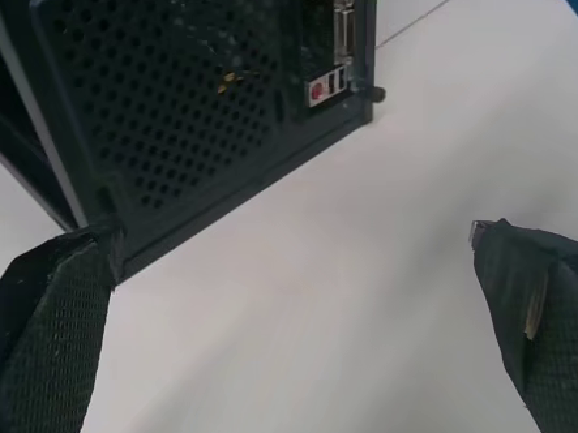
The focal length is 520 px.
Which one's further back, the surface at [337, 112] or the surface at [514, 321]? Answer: The surface at [337, 112] is the more distant one.
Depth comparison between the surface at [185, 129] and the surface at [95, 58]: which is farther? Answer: The surface at [185, 129] lies farther out.
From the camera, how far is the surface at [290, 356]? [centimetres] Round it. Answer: About 20 cm.
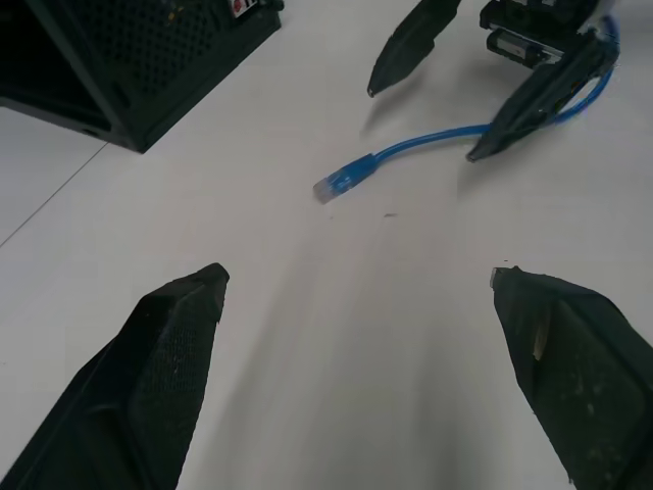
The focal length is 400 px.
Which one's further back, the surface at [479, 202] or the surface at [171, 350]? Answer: The surface at [479, 202] is the more distant one.
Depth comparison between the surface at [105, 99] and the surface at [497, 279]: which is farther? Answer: The surface at [105, 99] lies farther out.
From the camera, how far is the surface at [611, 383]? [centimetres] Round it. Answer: About 6 cm.
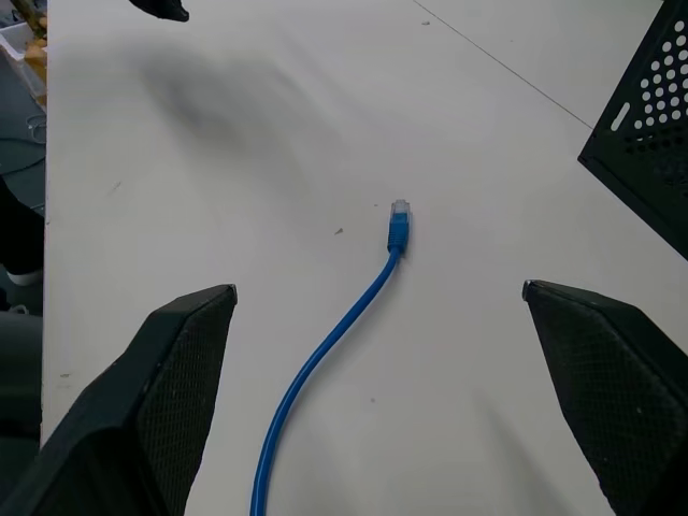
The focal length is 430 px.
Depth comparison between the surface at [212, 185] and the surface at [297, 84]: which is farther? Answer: The surface at [297, 84] lies farther out.
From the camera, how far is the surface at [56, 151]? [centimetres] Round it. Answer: About 30 cm.
